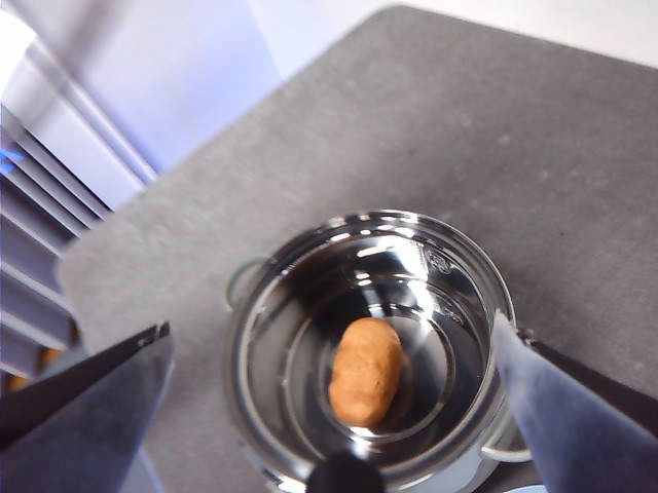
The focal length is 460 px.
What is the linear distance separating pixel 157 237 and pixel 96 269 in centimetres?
10.3

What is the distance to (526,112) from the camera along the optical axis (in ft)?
2.051

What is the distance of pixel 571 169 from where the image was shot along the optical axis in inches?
21.74

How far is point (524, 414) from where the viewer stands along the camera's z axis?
0.379 ft

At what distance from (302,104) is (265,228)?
262mm

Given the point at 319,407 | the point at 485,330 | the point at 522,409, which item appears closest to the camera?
the point at 522,409

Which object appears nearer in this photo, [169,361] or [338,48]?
[169,361]

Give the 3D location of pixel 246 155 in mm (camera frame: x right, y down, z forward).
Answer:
(-148, -146, 753)

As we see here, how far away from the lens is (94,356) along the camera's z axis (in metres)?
0.102

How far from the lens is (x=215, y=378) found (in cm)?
53.8

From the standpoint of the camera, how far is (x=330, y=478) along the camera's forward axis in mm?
205

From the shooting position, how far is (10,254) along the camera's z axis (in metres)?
1.338

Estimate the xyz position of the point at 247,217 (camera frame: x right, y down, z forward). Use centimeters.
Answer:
(-13.1, -4.0, 67.2)

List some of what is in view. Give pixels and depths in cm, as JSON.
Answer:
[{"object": "potato", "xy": [367, 371], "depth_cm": 37.6}]

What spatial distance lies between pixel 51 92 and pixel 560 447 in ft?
4.523

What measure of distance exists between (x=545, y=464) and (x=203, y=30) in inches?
55.98

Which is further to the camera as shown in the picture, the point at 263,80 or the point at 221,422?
the point at 263,80

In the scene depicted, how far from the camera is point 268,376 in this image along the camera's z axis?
41.5 cm
